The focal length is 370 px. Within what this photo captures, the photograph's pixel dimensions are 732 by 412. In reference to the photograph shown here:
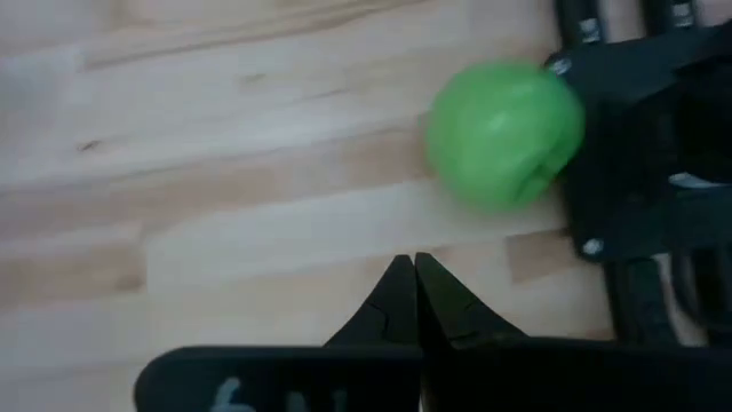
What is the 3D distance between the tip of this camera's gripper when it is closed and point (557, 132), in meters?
0.136

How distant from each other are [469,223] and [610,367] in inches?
8.26

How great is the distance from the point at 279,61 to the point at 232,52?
0.111 feet

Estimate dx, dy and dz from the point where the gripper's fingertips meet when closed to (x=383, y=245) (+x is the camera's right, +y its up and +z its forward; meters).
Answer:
(-0.001, -0.006, 0.135)

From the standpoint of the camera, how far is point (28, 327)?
0.832 ft

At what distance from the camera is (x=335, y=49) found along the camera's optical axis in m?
0.252

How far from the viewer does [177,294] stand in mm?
249

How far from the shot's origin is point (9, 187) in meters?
0.259

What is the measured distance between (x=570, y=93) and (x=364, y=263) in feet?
0.517

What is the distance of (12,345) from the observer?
0.253 metres

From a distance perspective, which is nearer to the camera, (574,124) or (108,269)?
(574,124)

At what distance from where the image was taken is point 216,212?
0.822 ft

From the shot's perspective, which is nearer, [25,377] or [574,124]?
[574,124]

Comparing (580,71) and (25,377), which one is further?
(25,377)

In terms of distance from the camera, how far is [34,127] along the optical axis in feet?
0.854

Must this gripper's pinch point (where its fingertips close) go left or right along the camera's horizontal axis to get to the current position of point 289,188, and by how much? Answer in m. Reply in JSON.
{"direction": "left", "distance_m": 0.063}

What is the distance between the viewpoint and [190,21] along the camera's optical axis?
0.259 m

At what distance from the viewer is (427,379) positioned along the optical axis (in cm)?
8.2

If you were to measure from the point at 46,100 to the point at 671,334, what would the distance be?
43.4 centimetres

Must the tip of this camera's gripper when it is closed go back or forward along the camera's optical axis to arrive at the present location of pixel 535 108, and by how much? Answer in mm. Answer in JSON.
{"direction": "forward", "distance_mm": 79}

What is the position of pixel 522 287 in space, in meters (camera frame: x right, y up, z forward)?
(0.098, -0.052, 0.238)

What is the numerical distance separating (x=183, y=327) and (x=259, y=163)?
0.399 ft

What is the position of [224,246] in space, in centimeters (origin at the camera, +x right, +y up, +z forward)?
(-9.7, -2.6, 24.9)

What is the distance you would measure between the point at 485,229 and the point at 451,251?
0.086 feet

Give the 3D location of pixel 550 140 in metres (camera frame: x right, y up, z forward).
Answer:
(0.095, 0.035, 0.194)
